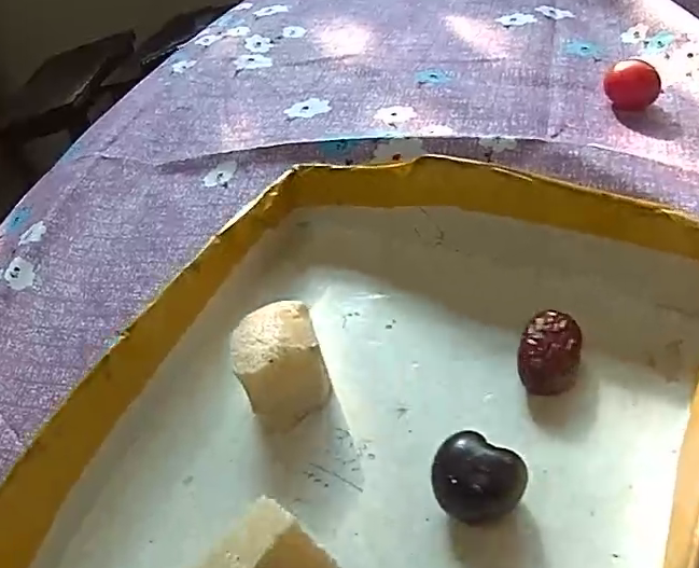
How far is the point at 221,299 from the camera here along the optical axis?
27.5cm

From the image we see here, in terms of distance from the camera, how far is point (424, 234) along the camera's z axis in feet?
0.863

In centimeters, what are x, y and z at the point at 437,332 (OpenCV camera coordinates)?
(3.2, 1.8, 24.1)

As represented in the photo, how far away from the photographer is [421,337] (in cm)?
24.1

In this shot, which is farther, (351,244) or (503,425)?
(351,244)

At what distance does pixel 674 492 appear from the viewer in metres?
0.176

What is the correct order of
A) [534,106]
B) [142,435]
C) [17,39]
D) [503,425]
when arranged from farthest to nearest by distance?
[17,39] → [534,106] → [142,435] → [503,425]

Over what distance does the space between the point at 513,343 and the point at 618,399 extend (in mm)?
44

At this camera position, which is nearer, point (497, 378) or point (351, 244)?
point (497, 378)

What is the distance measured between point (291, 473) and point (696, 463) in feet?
0.414

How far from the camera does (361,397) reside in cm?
22.7

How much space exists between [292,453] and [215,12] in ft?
4.516

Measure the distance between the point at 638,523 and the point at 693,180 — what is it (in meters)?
0.177

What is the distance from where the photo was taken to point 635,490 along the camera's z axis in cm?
18.0

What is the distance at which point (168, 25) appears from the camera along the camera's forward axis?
1.435 m

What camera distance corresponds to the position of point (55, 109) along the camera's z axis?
4.184 feet

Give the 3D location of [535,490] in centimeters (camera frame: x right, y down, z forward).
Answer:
(5.6, 6.2, 18.8)
